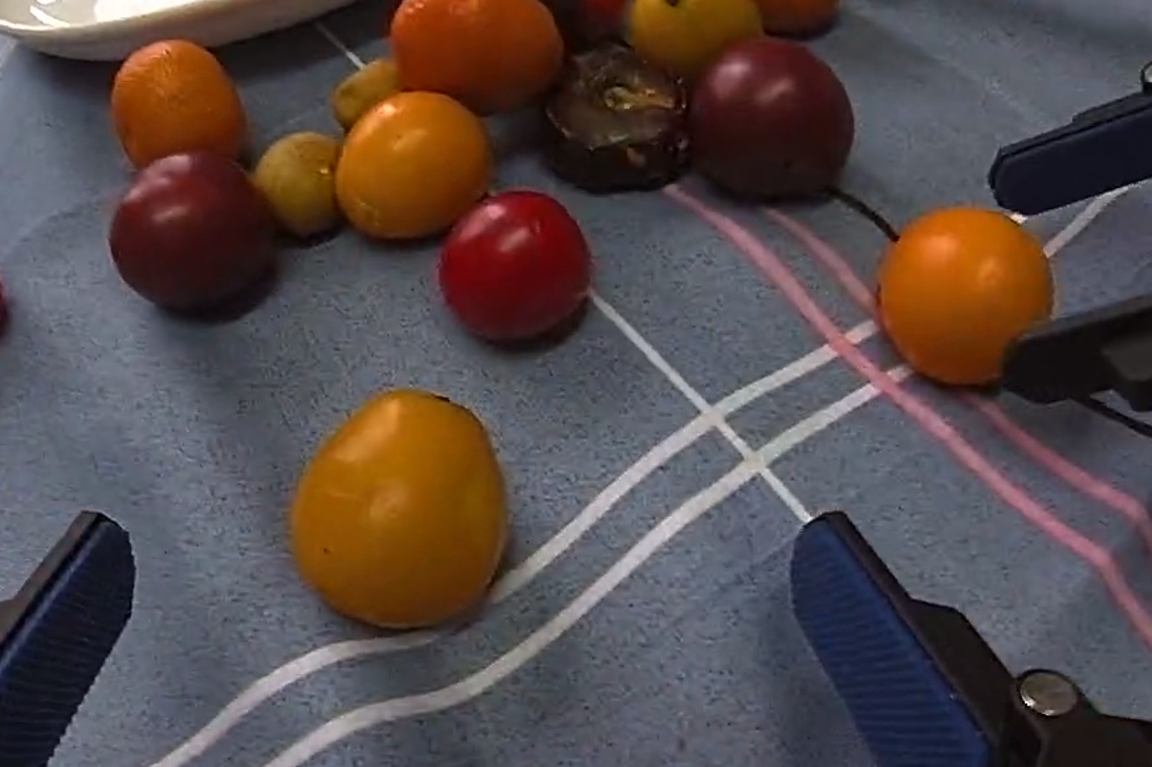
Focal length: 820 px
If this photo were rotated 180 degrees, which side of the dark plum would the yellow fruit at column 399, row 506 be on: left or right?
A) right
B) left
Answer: B
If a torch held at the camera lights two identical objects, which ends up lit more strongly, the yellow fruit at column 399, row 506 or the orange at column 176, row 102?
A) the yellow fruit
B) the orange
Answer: A
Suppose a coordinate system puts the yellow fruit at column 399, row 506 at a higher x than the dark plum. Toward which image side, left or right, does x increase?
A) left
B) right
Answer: B
